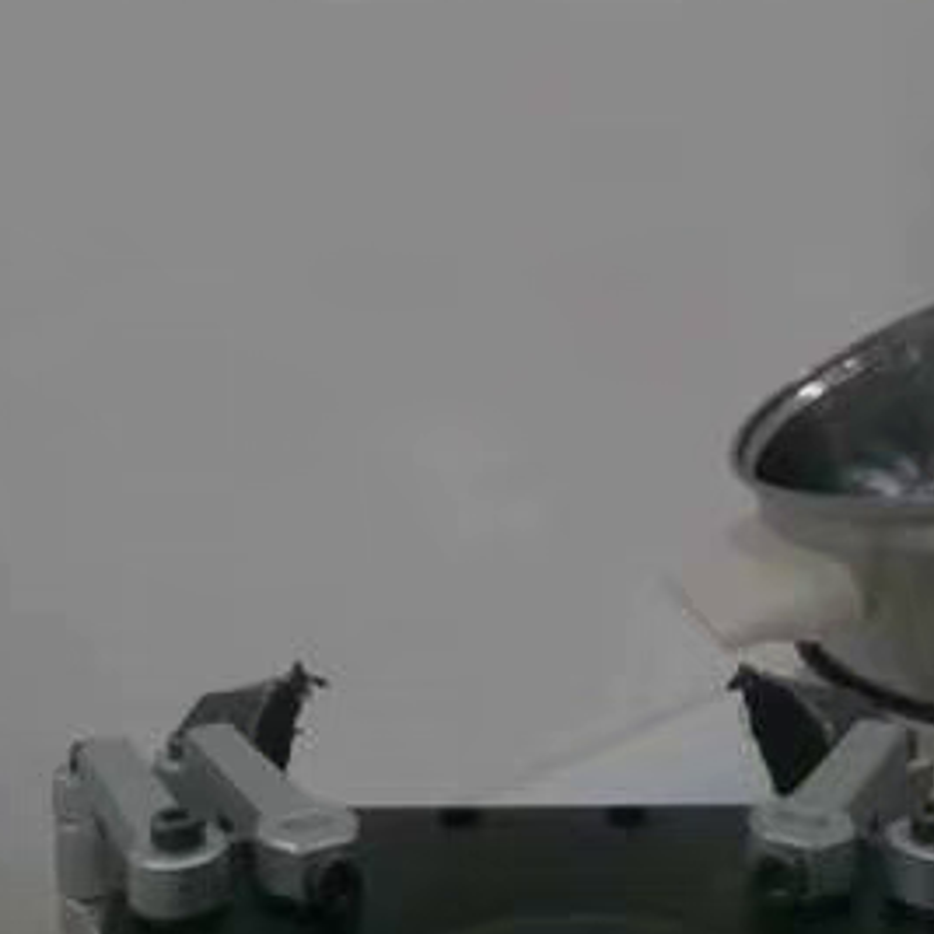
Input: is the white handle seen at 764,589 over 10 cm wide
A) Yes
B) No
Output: B) No
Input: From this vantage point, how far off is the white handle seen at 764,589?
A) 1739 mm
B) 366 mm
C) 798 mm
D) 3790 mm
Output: B) 366 mm
